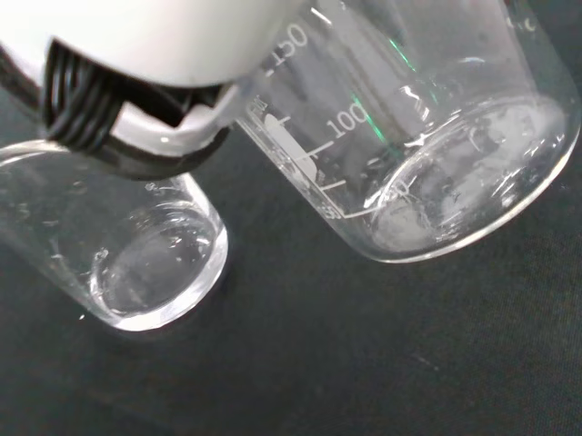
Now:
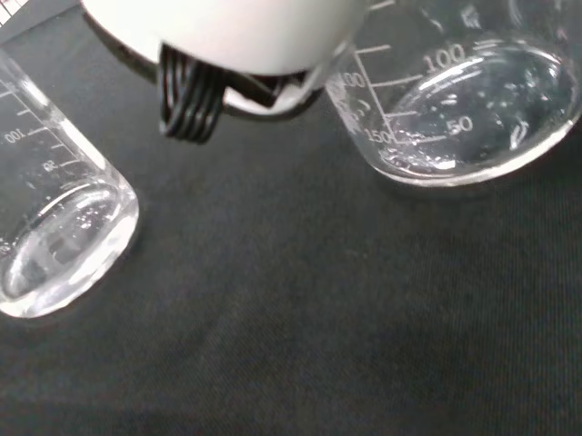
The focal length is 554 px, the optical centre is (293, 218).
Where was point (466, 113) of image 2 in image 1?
moved
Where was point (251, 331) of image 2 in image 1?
[334, 409]
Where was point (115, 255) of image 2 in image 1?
[206, 289]
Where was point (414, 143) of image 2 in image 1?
moved
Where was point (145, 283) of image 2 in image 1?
[236, 328]
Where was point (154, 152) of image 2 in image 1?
[240, 181]
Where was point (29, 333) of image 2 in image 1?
[128, 345]
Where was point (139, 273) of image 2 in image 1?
[230, 315]
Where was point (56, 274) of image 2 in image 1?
[155, 297]
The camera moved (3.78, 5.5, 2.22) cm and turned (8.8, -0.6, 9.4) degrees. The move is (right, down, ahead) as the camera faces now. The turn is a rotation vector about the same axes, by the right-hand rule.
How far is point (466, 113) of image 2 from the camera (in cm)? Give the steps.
Same point in image 1: it moved, so can't triangulate
Estimated depth: about 13.8 cm
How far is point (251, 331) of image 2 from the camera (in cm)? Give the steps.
Same point in image 1: (334, 409)
Lens distortion: small
Without the rotation = (334, 409) rotated by (-8.8, 0.6, -9.4) degrees = (383, 500)
Disparity in y = 500 - 331 = 169 px
Pixels from centre = 500 - 218 = 282 px
Depth = (focal length * move down - pixels from centre * move ahead) / disparity = (554 * 5.5 - 282 * 2.22) / 169 = (3047 - 626.04) / 169 = 2420.96 / 169 = 14.3 cm
